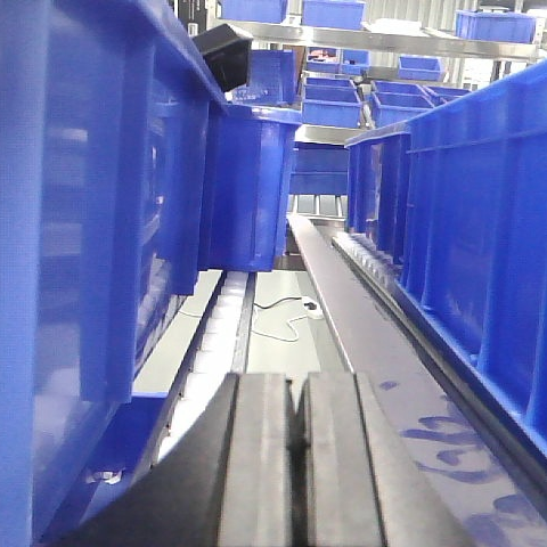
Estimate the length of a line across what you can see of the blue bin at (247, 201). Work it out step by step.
True span ≈ 18.2 cm
Opposite edges: (241, 270), (257, 107)
Span in the image = √((257 − 241)² + (270 − 107)²) = 164 px
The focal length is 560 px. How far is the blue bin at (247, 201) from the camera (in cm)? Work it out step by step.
Distance = focal length × true span ÷ span in the image = 560 × 18.2 ÷ 164 = 62.1 cm
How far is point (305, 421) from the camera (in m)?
0.091
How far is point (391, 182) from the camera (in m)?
0.593
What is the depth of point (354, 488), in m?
0.076
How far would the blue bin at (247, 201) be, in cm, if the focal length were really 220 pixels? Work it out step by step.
Distance = focal length × true span ÷ span in the image = 220 × 18.2 ÷ 164 = 24.4 cm
